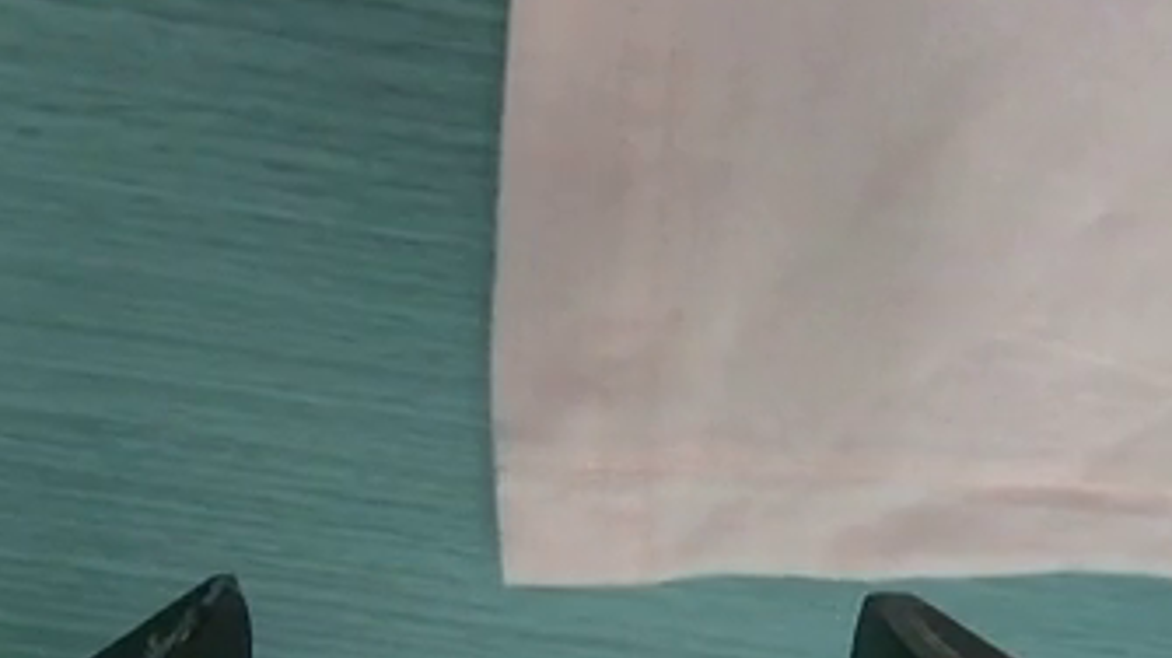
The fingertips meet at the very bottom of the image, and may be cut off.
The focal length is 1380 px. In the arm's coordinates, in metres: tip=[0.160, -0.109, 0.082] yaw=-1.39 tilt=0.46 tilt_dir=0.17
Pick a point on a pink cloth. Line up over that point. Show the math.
Pink cloth: pixel (1103, 117)
Going straight down, the gripper lands at: (559, 377)
Error right in the picture ≈ 0.080 m
Error up in the picture ≈ 0.041 m
Picture right, in the arm's axes = (cos(yaw), sin(yaw)) = (cos(-1.39), sin(-1.39)) = (0.180, -0.984)
Picture up, in the arm's axes = (-sin(yaw), cos(yaw)) = (0.984, 0.180)
Move = error right * picture right + error up * picture up = 0.080 * (0.180, -0.984) + 0.041 * (0.984, 0.180) = (0.055, -0.071) m
Goal = tip + move = (0.160, -0.109) + (0.055, -0.071) = (0.215, -0.180) m
Distance to move = sqrt(0.055^2 + (-0.071)^2) = 0.090 m
Lined up already (within 0.02 m)? 0.090 >= 0.02, so no
